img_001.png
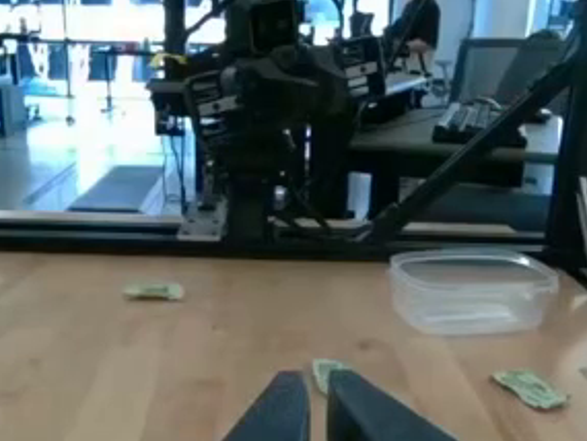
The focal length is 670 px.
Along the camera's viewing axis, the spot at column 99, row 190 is 463.1 cm out.
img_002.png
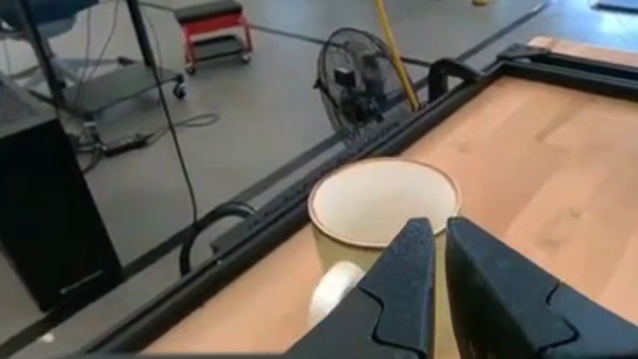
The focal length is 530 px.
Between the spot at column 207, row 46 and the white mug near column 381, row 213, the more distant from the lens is the spot at column 207, row 46.
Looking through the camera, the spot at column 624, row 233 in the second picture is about 45.6 cm away.
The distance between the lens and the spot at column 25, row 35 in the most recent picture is 289.9 cm.
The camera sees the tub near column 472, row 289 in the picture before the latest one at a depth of 63.0 cm.
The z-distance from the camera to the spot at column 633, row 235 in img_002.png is 45.4 cm.
